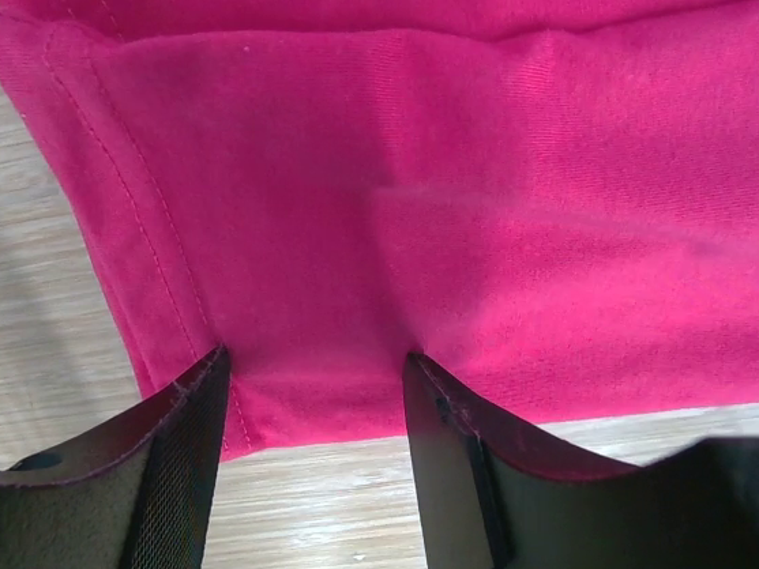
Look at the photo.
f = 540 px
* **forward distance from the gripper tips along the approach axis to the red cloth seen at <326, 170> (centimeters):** 2
